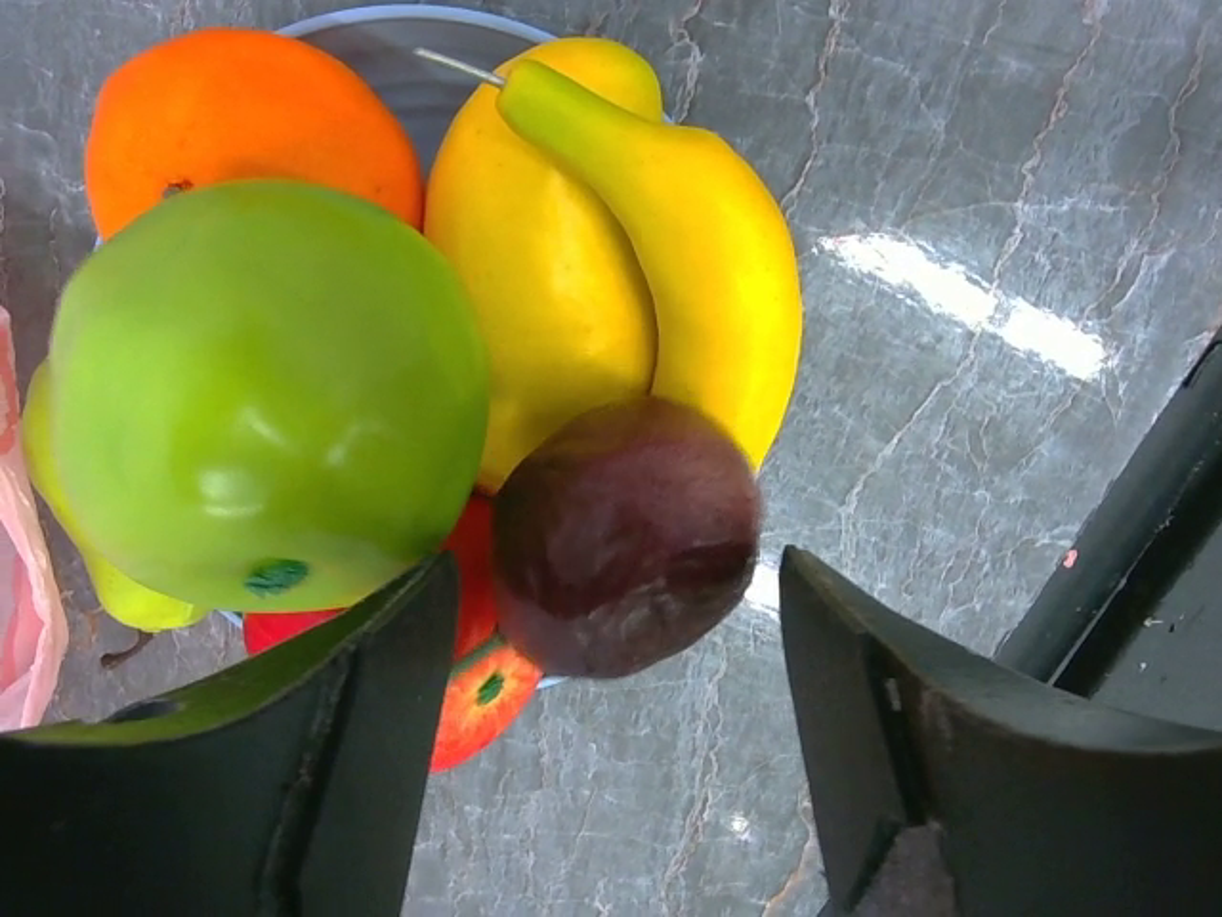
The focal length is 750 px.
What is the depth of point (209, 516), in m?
0.118
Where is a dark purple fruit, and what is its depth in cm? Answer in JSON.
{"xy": [625, 524], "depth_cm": 13.8}
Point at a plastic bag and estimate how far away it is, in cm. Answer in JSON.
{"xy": [31, 610], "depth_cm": 17.1}
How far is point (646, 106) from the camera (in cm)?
16.7
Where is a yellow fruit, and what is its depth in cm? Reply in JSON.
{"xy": [541, 253], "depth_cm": 16.9}
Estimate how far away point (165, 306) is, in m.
0.114
